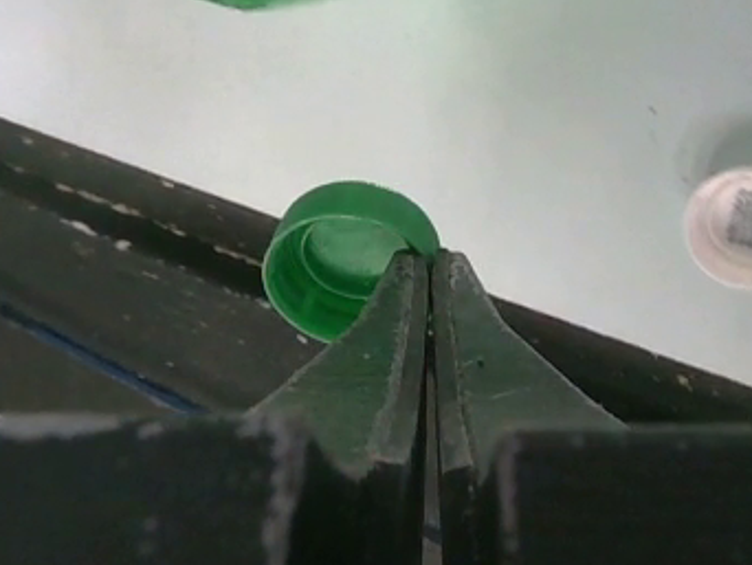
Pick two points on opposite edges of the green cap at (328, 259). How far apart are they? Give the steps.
Physical size ≈ 3.0 cm
Edge pixels: (273, 307), (402, 196)
Apparent size = √((402 - 273)² + (307 - 196)²) = 170 px
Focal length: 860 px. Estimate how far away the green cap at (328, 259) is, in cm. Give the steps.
Depth = focal length · physical size / apparent size = 860 · 3.0 / 170 = 15.2 cm
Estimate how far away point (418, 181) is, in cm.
27.8
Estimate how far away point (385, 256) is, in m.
0.148
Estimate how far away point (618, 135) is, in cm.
24.0
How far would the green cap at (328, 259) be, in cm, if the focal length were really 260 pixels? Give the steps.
Depth = focal length · physical size / apparent size = 260 · 3.0 / 170 = 4.6 cm
